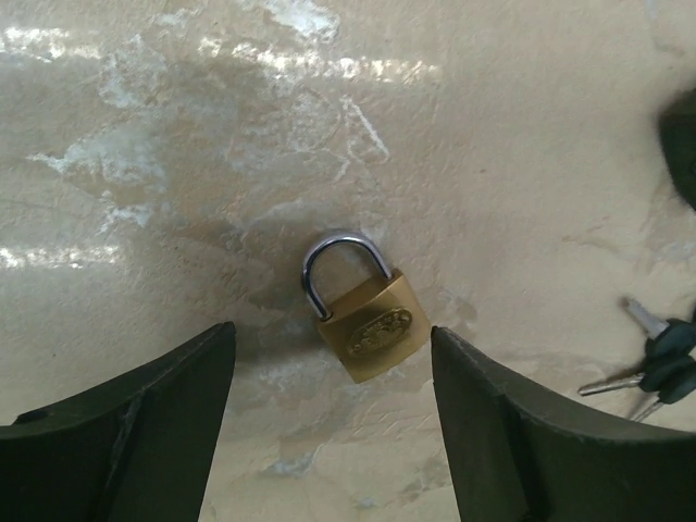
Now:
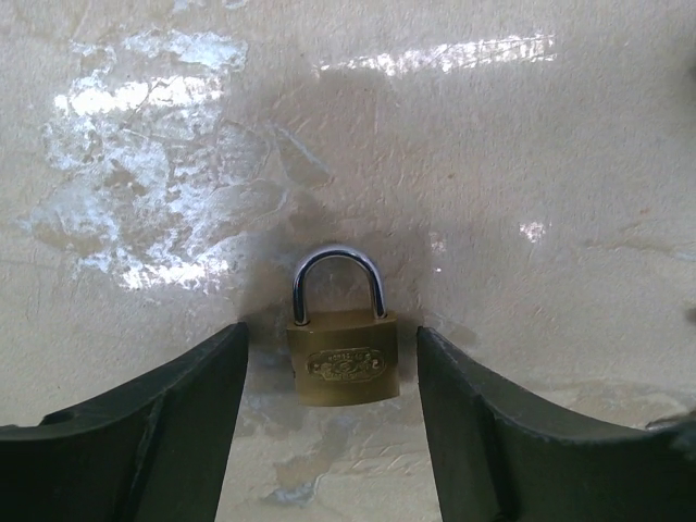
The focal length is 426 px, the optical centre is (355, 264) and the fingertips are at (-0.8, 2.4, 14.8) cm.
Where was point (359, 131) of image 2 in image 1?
[420, 119]
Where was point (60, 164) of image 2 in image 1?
[116, 102]
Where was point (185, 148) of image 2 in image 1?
[259, 107]
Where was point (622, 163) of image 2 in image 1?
[598, 178]
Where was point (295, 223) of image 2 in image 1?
[348, 196]
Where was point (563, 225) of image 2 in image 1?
[553, 223]
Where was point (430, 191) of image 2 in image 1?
[464, 182]
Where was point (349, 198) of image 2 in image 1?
[400, 179]
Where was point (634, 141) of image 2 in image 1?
[609, 162]
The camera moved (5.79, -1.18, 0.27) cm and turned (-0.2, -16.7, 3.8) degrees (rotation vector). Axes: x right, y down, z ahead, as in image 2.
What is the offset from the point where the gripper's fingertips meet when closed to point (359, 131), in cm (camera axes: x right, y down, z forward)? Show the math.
In image 1: (420, 119)
Lens distortion: small
With the camera's turn undone = (420, 119) rotated by (0.2, 16.7, -3.8) degrees = (546, 95)
Parallax in x = 546 − 359 = 187 px
Pixels from centre = 546 − 355 = 191 px
Depth = (focal length × move right − pixels from centre × move ahead) ÷ parallax = (426 × 5.79 − 191 × 0.27) ÷ 187 = (2466.54 − 51.57) ÷ 187 = 2414.97 ÷ 187 = 12.9 cm
Right of the camera = (x − centre x) × depth ÷ focal length = (359 − 355) × 12.9 ÷ 426 = 0.1 cm
Down from the camera = (y − centre y) × depth ÷ focal length = (131 − 264) × 12.9 ÷ 426 = -4.0 cm
From the fingertips = (right, down, depth) − fingertips = (0.1, -4.0, 12.9) − (-0.8, 2.4, 14.8) = (0.9, -6.4, -1.9) cm
Would closing now pinch that exact spot? no
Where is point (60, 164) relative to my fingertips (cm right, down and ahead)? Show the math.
In image 1: (116, 102)
Lens distortion: small
With the camera's turn undone = (116, 102) rotated by (0.2, 16.7, -3.8) degrees = (251, 129)
Parallax in x = 251 − 60 = 191 px
Pixels from centre = 251 − 355 = -104 px
Depth = (focal length × move right − pixels from centre × move ahead) ÷ parallax = (426 × 5.79 − (-104) × 0.27) ÷ 191 = (2466.54 − (-28.08)) ÷ 191 = 2494.62 ÷ 191 = 13.1 cm
Right of the camera = (x − centre x) × depth ÷ focal length = (60 − 355) × 13.1 ÷ 426 = -9.1 cm
Down from the camera = (y − centre y) × depth ÷ focal length = (164 − 264) × 13.1 ÷ 426 = -3.1 cm
From the fingertips = (right, down, depth) − fingertips = (-9.1, -3.1, 13.1) − (-0.8, 2.4, 14.8) = (-8.3, -5.5, -1.7) cm
Would closing now pinch that exact spot? no
